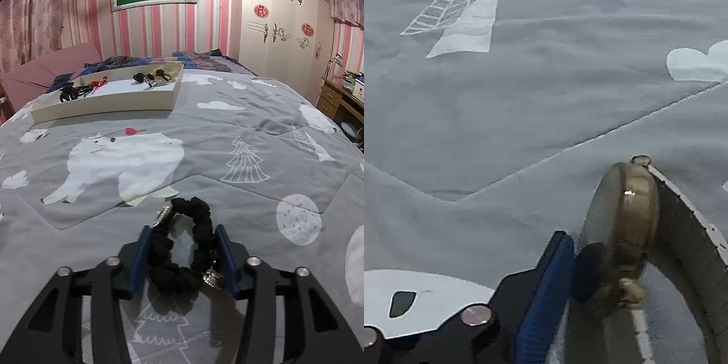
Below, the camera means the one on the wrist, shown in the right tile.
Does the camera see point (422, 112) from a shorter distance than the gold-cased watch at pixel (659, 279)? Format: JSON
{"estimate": false}
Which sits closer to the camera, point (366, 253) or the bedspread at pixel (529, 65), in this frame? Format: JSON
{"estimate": "point (366, 253)"}
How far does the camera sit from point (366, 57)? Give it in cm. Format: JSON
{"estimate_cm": 20.3}
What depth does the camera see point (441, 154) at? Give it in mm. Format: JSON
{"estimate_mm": 161}
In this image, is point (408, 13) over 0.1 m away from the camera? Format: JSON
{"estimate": true}
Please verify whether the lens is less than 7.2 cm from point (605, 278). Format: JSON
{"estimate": false}
